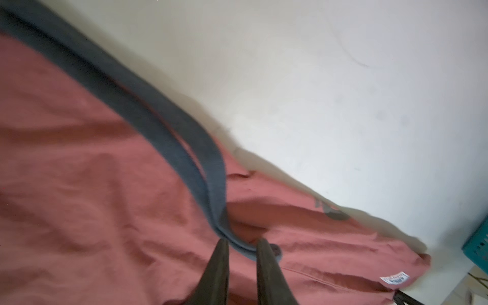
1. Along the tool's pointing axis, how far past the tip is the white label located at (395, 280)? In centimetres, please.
12.0 cm in the pointing direction.
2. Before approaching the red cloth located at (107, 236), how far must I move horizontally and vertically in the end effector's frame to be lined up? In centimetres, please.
Move the gripper 11.4 cm left and 3.6 cm down.
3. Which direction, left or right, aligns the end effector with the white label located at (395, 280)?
The white label located at (395, 280)? right.
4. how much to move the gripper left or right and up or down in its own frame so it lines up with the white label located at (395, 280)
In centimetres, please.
It's 28.7 cm right and 25.8 cm down.
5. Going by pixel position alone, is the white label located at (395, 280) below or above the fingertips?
In the photo, the white label located at (395, 280) is below the fingertips.
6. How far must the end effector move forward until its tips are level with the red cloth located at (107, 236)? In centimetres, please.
Approx. 3.5 cm.
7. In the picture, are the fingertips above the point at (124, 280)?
Yes.
